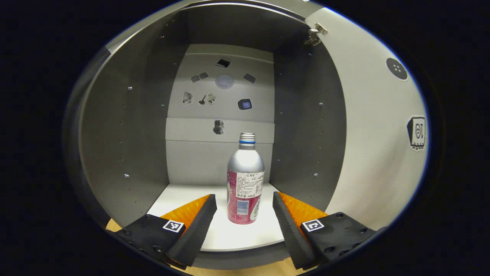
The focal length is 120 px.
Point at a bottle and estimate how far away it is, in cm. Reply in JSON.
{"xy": [245, 163], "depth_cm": 17.8}
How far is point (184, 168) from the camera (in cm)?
34.3
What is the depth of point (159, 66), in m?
0.191
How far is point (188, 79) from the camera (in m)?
0.330
